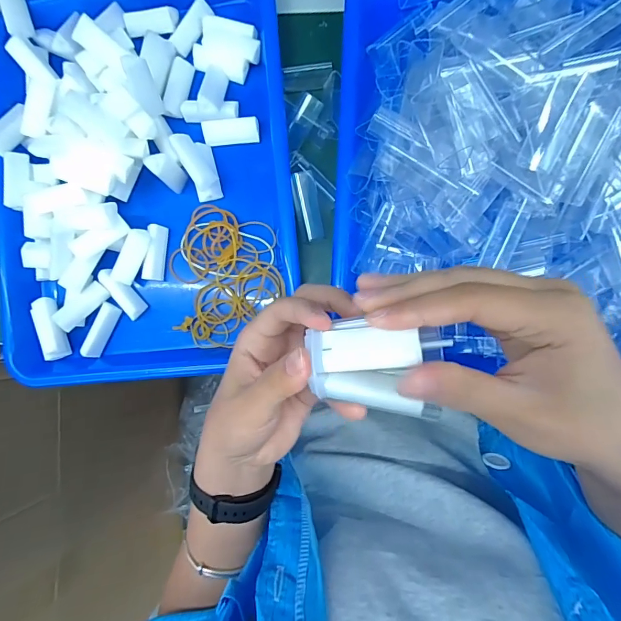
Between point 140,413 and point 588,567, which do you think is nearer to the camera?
point 588,567

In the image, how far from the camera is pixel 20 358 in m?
0.321

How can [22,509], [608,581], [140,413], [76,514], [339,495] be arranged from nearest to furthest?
[608,581]
[339,495]
[22,509]
[76,514]
[140,413]

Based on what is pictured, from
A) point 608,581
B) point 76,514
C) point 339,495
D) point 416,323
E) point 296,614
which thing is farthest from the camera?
point 76,514

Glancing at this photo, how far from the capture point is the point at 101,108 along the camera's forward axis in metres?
0.288

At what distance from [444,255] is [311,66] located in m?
0.197

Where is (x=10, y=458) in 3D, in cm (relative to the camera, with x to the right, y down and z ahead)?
(-36.8, 18.1, 48.3)

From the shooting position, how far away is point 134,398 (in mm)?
722

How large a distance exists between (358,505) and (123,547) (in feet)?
1.665

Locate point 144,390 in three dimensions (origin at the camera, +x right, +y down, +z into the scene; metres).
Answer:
(-0.311, 0.148, 0.746)

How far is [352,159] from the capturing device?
0.986 feet

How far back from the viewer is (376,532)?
28.5cm

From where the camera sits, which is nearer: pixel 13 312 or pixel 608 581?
pixel 608 581

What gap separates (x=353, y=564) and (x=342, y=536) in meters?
0.031

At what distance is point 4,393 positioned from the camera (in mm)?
477

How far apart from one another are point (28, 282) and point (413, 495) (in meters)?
0.359

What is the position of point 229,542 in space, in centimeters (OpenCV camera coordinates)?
(-5.8, 16.6, 29.2)

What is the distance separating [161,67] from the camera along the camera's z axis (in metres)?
0.327

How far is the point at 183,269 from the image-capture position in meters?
0.337

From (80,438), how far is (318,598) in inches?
20.51

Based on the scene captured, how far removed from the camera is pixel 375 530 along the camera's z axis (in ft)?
0.948

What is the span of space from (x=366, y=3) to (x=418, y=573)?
0.399 meters

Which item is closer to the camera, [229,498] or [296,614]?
[296,614]
